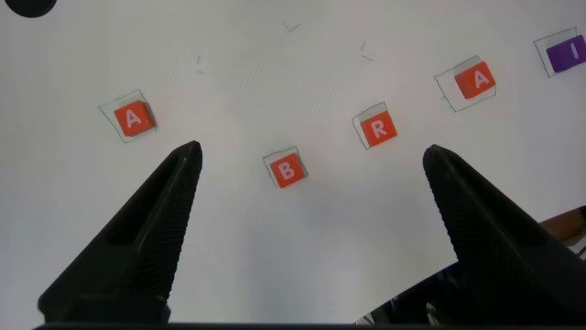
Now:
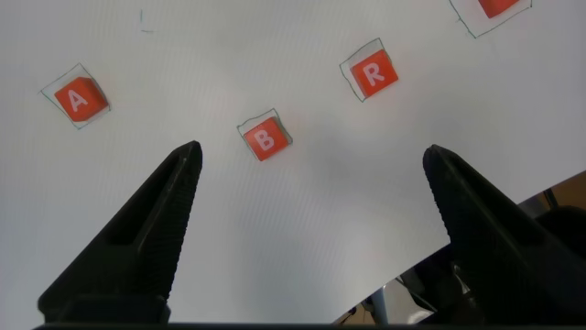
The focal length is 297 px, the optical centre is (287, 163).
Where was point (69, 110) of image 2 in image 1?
[123, 126]
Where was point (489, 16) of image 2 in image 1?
[466, 98]
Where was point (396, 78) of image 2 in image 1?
[395, 134]
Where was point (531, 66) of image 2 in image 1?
[495, 138]
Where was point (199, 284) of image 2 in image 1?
[206, 296]
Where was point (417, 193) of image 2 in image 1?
[406, 230]
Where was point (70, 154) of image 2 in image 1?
[111, 163]
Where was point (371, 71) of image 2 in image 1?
[377, 126]
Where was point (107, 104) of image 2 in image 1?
[155, 125]
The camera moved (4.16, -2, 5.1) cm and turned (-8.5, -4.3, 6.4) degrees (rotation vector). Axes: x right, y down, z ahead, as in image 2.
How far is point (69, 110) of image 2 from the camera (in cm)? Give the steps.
Match in image 1: (123, 126)
Lens distortion: small
Corrected for the turn = (123, 126) rotated by (8.5, 4.3, -6.4) degrees = (142, 100)
Shift in x = 142 - 69 = 73 px
Pixels from centre = 142 - 287 = -145 px
Depth = (focal length × move right - pixels from centre × move ahead) / shift = (297 × 4.16 - (-145) × 5.1) / 73 = (1235.52 - (-739.5)) / 73 = 1975.02 / 73 = 27.1 cm
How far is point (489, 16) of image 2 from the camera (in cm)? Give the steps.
Match in image 1: (466, 98)
Lens distortion: small
Corrected for the turn = (466, 98) rotated by (8.5, 4.3, -6.4) degrees = (496, 22)
Shift in x = 496 - 489 = 7 px, too small to triangulate
Estimated depth ≈ 25.1 cm
